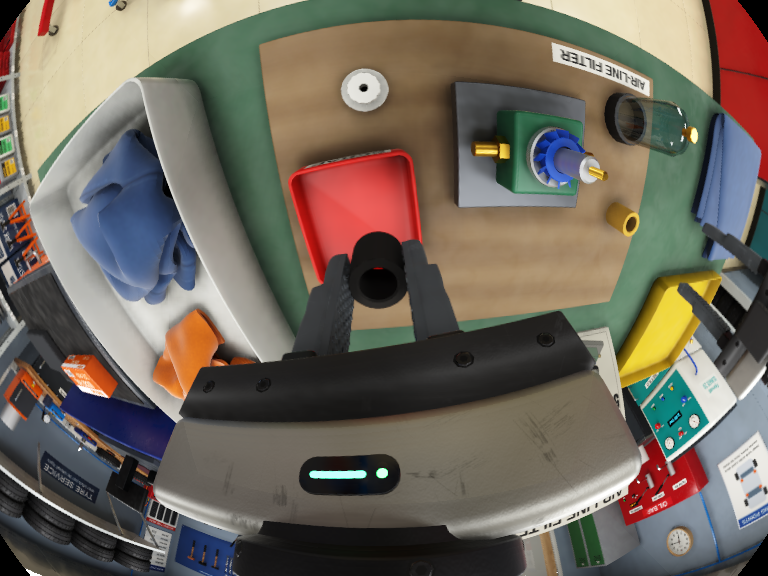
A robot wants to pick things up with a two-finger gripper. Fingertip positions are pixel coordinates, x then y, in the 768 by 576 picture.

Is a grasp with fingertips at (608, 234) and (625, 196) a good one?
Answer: Yes

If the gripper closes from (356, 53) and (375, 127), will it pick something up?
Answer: Yes

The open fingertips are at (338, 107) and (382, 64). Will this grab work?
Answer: Yes

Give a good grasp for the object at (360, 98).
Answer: [[337, 101], [391, 79]]

